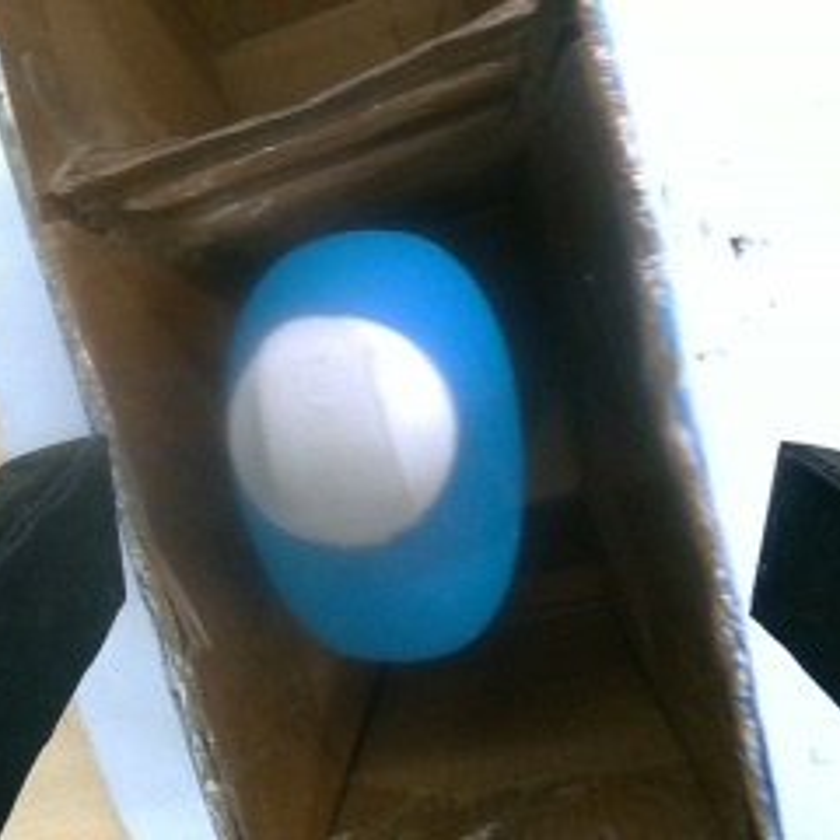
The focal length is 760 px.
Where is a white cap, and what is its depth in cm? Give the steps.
Pixel: (372, 435)
Edge pixels: (231, 404), (452, 459)
Size in the image = √((452 − 231)² + (459 − 404)²) = 228 px
Real size ≈ 3.2 cm
Depth = focal length × real size / size in the image = 760 × 3.2 / 228 = 10.7 cm
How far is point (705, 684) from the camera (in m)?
0.140
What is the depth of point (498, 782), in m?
0.187
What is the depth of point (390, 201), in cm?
22.0
